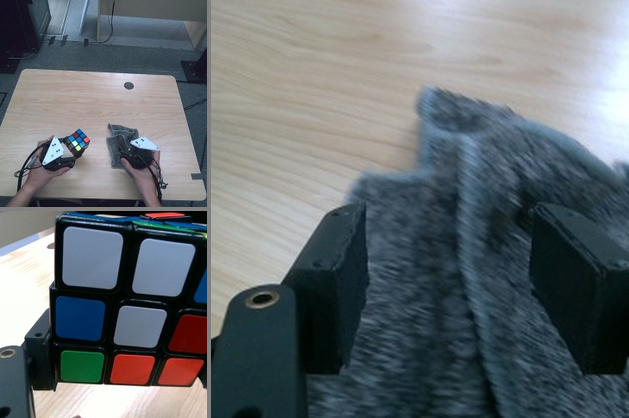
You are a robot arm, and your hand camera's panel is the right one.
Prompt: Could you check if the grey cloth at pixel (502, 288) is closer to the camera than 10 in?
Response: yes

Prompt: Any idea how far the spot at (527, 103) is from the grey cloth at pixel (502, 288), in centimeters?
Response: around 12.1 cm

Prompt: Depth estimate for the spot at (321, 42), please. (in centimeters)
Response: around 27.8 cm

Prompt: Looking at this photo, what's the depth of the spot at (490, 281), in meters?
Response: around 0.154 m

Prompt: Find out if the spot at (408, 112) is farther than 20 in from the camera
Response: no

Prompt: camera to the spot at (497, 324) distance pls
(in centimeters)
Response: around 13.9 cm

